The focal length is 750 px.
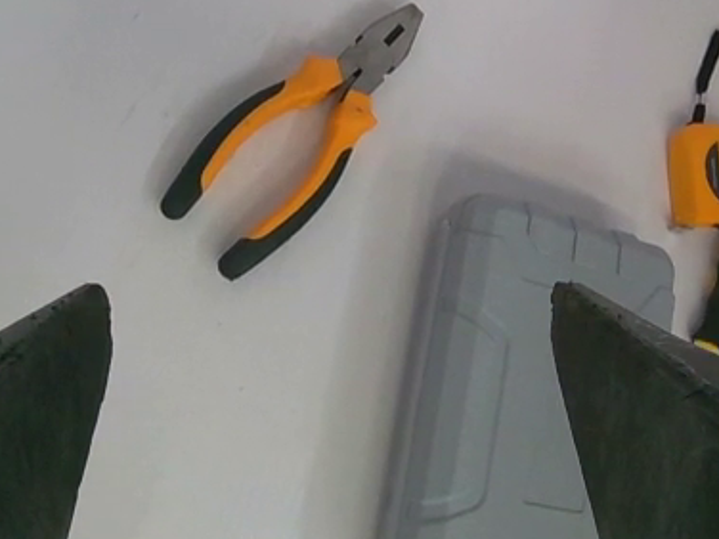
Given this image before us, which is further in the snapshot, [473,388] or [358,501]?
[358,501]

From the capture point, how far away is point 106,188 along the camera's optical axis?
319 mm

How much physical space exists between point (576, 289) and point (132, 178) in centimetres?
23.3

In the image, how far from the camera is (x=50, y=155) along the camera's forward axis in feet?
1.023

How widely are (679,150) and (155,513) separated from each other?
0.336m

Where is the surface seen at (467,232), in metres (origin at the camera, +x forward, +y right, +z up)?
(0.328, 0.047, 0.017)

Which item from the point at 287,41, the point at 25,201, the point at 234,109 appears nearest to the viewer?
the point at 25,201

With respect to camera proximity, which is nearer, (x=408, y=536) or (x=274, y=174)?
(x=408, y=536)

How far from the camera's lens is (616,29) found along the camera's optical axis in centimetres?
43.5

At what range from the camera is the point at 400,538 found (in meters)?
0.314

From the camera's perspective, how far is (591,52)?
425mm

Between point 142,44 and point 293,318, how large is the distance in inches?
5.63

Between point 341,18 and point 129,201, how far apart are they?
14.2 cm

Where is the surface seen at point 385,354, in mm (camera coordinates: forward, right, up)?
(357, 12, -40)

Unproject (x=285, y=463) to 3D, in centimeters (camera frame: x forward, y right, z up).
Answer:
(33.4, -3.3, -8.5)

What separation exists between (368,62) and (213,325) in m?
0.144

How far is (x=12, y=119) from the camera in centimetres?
30.8

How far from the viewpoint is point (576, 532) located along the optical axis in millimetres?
328

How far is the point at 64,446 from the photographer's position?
125mm

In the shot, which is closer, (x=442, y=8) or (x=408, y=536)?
(x=408, y=536)

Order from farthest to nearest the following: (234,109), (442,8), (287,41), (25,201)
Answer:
(442,8)
(287,41)
(234,109)
(25,201)

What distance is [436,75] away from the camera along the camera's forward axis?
0.385 meters

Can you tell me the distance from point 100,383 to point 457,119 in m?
0.282
